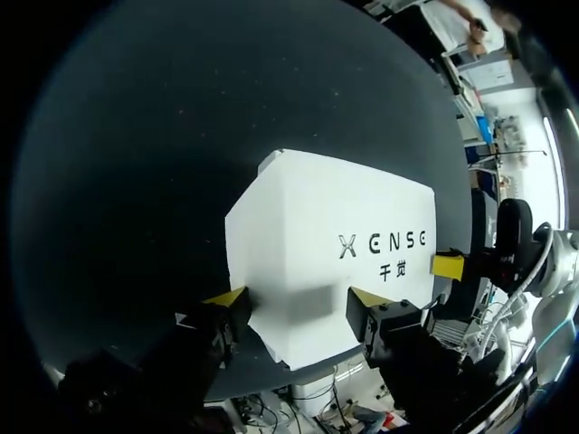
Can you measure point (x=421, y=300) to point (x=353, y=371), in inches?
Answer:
approx 64.8 in
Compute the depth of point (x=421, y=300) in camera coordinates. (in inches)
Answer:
Approximately 7.8 in.
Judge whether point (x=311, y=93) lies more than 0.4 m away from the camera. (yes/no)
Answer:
No
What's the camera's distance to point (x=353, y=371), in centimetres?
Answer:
That's 126.4 cm.
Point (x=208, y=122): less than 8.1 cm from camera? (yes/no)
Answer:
No
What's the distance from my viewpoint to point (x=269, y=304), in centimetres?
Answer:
Around 11.8 cm.
